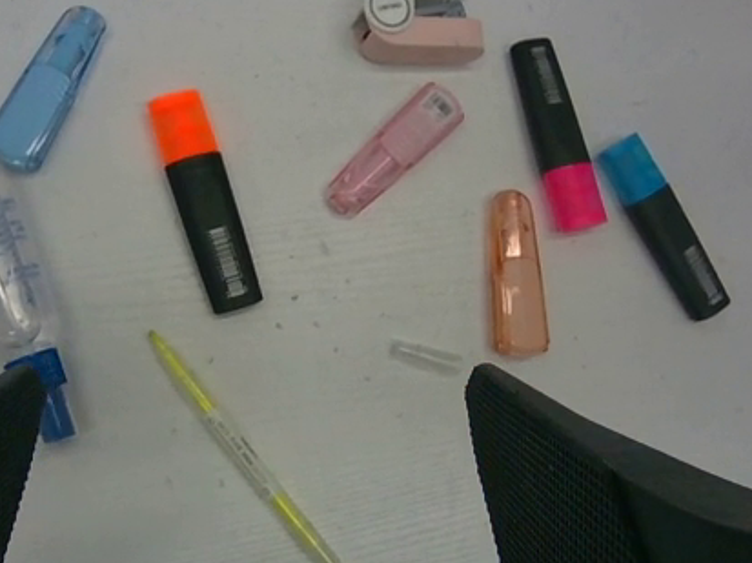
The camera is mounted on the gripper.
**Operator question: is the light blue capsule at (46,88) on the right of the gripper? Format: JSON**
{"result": false}

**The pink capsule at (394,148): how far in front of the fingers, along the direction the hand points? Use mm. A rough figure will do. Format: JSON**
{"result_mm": 208}

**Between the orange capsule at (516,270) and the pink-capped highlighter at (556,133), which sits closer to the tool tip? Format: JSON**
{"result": "orange capsule"}

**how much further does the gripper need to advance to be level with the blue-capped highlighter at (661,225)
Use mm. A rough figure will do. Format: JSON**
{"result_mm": 195}

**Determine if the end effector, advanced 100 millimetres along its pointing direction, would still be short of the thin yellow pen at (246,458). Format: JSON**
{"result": false}

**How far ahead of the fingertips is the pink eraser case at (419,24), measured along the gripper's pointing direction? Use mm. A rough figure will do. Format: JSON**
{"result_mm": 254}

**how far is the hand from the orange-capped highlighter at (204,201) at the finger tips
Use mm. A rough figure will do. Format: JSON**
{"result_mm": 192}

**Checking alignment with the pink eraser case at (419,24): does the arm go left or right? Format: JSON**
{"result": "right"}

